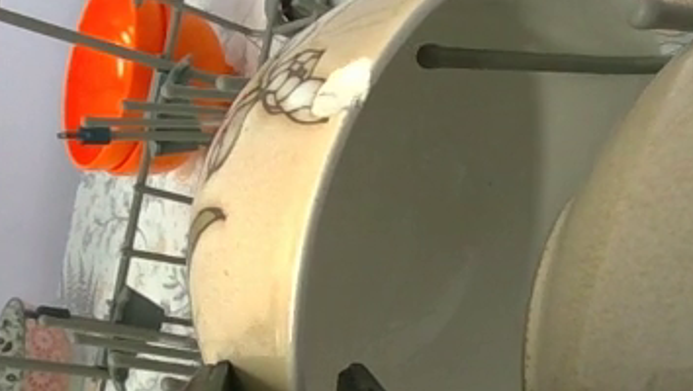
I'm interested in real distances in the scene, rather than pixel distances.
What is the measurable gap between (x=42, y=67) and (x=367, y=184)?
67.4cm

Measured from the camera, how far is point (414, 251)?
20.0 centimetres

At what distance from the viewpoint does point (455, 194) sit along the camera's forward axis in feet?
0.666

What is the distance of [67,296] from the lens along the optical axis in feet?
2.369

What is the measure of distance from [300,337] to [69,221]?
2.381ft

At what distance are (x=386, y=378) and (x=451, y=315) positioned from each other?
24 millimetres

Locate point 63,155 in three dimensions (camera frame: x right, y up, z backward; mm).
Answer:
(-271, 38, -798)

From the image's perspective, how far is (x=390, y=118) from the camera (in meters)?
0.184

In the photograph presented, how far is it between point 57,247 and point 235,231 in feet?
2.313

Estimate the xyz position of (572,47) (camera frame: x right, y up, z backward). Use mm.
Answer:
(46, 30, -181)

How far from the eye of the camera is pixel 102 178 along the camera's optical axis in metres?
0.703

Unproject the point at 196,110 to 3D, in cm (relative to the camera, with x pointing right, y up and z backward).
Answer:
(-7.1, 3.9, -39.7)

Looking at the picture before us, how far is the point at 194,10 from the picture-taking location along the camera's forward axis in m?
0.483

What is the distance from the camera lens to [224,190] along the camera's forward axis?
0.483 ft

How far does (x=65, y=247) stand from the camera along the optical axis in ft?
2.621

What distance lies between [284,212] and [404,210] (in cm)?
7.0

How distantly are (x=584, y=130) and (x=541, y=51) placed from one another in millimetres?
31

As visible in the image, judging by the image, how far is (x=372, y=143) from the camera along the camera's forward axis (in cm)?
18.4
